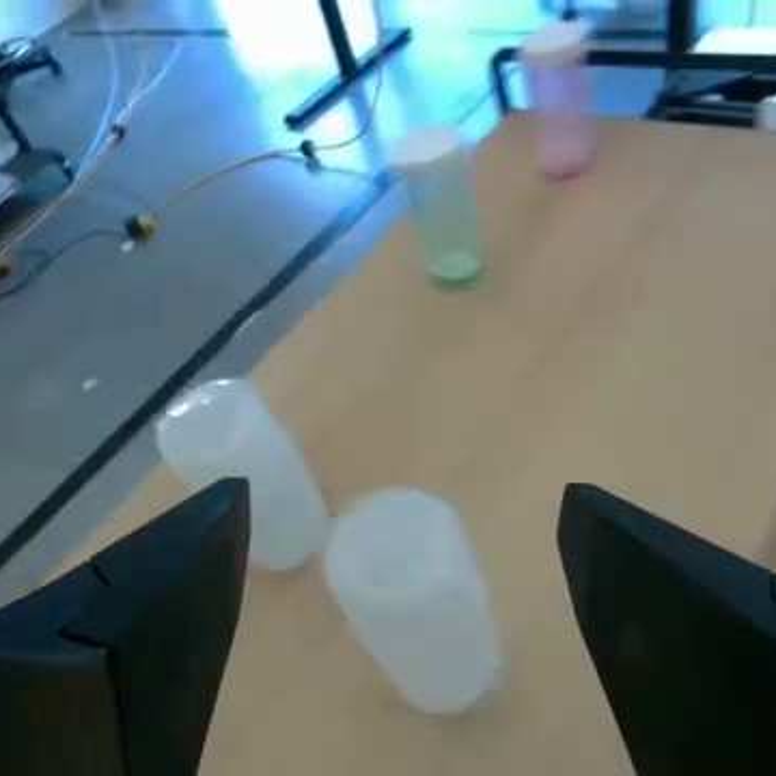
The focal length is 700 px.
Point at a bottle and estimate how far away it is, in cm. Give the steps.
Location: (557, 44)
Endpoints: (532, 100), (590, 99)
Span in pixels = sqrt((590 - 532)^2 + (100 - 99)^2) = 58 px
Real span: about 2.5 cm
Depth = focal length * real span / span in pixels = 700 * 2.5 / 58 = 30.2 cm
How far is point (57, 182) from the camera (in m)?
3.019
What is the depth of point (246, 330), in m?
1.956
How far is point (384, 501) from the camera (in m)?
0.156
